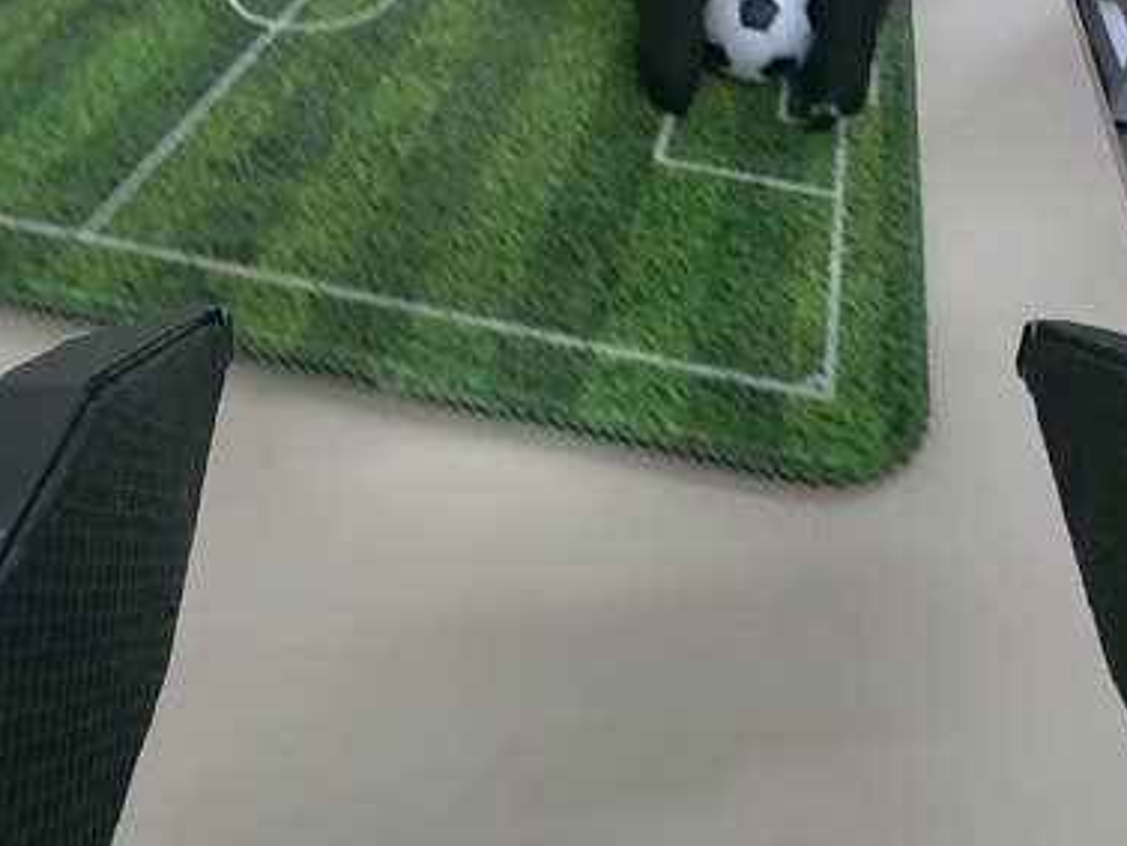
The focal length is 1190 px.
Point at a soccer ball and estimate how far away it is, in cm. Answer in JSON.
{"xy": [760, 1], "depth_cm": 20.8}
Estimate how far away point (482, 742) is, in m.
0.116
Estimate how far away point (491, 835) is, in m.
0.109
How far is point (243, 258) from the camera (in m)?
0.168
